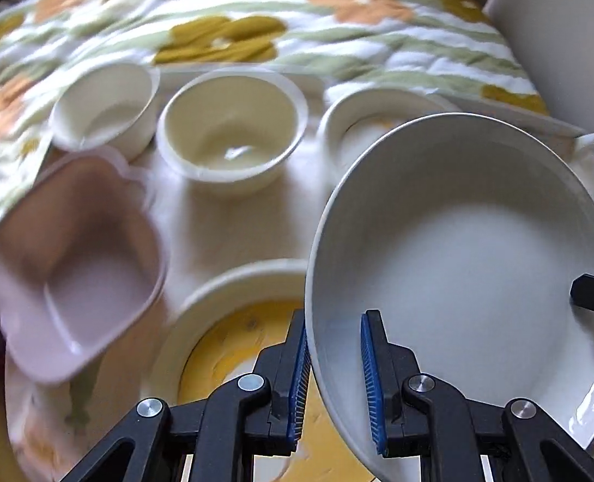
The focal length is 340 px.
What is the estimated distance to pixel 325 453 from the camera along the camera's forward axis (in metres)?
0.191

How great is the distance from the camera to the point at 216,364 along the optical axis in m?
0.209

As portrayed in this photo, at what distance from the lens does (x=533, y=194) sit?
0.136 meters

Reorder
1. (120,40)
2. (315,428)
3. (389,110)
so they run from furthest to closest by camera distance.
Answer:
1. (120,40)
2. (389,110)
3. (315,428)

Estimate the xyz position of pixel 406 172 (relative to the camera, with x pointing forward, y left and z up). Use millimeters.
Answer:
(129, -44, 28)

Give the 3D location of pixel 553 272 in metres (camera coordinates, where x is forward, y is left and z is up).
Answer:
(0.132, -0.128, -0.017)

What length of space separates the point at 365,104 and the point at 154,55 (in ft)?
1.657

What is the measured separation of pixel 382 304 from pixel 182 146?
0.199m

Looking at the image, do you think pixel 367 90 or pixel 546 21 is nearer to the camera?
pixel 367 90

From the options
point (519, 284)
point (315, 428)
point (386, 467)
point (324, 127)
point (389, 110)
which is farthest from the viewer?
point (389, 110)

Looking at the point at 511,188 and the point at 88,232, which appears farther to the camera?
the point at 88,232

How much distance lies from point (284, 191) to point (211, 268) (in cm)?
8.5

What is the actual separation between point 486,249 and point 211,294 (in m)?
0.160

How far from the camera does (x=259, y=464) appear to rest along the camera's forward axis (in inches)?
7.32

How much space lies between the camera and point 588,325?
0.119 metres

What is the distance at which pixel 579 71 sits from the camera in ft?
1.883

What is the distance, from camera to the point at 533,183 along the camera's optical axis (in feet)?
0.443

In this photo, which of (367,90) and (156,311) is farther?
(367,90)

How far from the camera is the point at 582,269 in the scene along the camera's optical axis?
0.423 ft

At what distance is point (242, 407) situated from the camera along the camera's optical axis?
0.231 feet

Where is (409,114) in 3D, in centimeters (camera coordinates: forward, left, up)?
(30.5, -11.0, 12.8)

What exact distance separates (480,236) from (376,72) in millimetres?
584

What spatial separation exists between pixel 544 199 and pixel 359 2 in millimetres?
806
